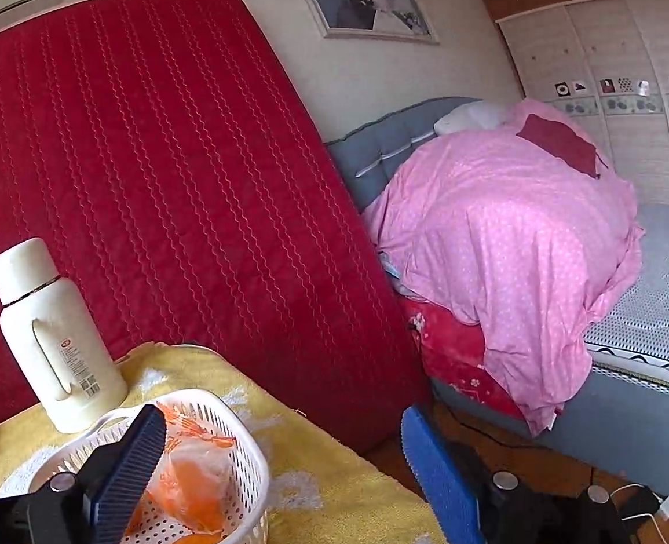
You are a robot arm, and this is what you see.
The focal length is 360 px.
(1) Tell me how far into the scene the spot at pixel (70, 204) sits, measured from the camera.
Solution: 77.1 cm.
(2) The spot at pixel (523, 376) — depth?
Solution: 83.8 cm.
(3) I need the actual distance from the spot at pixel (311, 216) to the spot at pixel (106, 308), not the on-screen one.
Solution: 66.2 cm.
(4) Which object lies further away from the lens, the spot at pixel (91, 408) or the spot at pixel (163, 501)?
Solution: The spot at pixel (91, 408).
